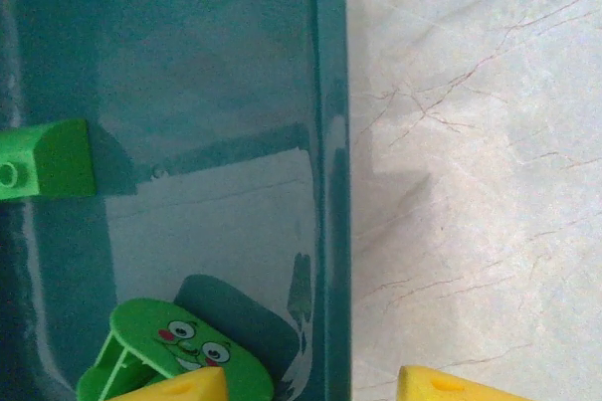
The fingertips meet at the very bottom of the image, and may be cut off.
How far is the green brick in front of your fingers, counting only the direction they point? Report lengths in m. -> Looks like 0.072 m.
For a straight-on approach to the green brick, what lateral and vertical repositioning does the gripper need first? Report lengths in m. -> 0.098 m to the left and 0.036 m up, roughly.
